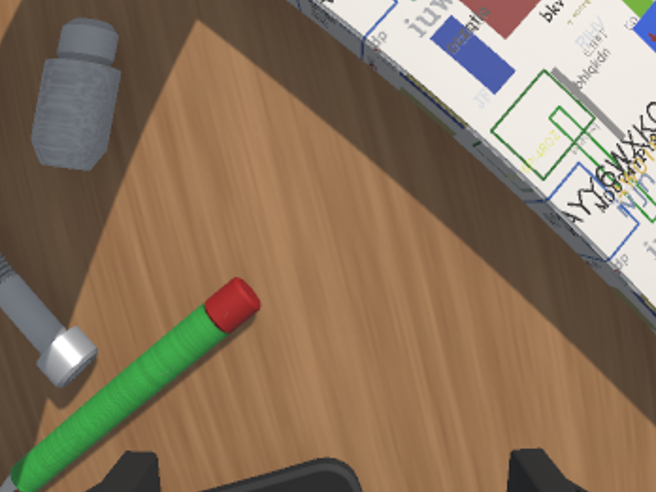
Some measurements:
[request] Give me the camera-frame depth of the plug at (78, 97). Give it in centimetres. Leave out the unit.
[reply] 17.2
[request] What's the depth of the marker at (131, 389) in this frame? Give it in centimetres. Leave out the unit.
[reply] 18.7
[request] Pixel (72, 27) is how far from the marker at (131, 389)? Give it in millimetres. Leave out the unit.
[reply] 112
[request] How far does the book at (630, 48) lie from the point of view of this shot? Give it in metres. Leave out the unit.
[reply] 0.162
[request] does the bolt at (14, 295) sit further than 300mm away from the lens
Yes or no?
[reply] no
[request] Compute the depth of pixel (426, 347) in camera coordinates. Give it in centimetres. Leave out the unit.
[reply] 19.5
